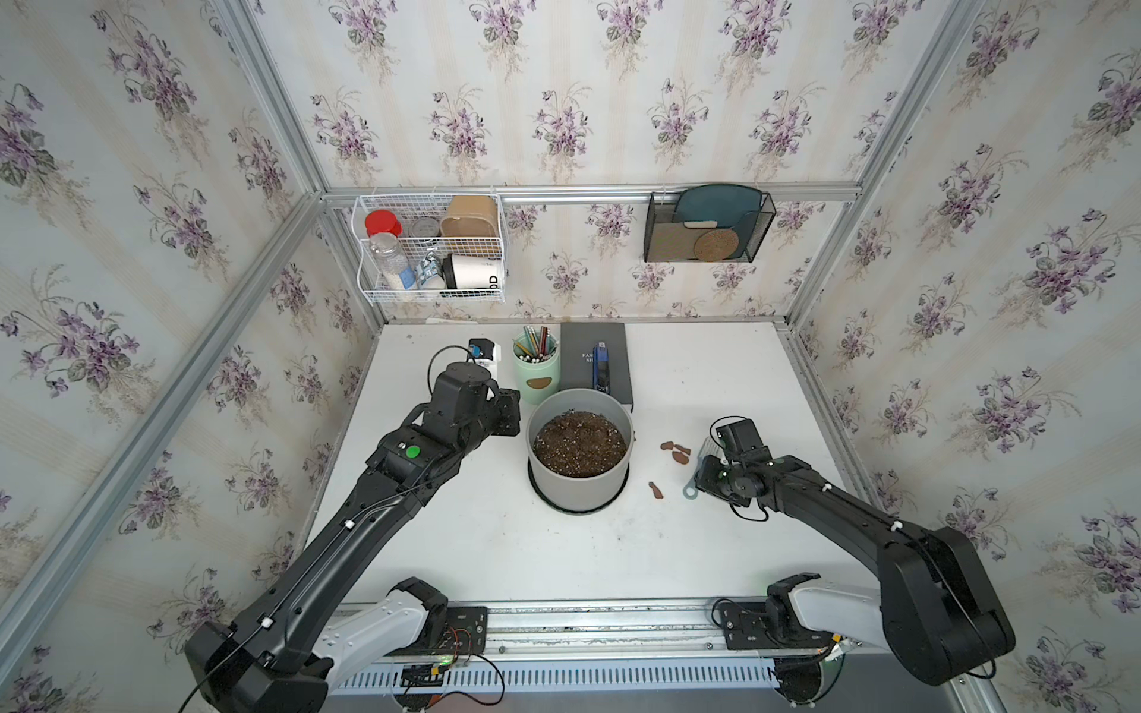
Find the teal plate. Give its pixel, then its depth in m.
(733, 207), 0.950 m
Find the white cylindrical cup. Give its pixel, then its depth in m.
(459, 273), 0.937 m
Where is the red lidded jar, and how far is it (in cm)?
(380, 221), 93.2 cm
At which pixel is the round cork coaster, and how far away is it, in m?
(712, 246), 0.992 m
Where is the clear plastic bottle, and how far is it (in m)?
(390, 266), 0.922 m
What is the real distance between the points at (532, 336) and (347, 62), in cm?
61.3
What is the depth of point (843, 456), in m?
0.989
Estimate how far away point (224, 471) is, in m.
0.725
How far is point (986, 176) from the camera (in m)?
0.730
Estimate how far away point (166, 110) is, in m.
0.617
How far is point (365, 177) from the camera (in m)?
0.952
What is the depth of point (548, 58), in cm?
79.7
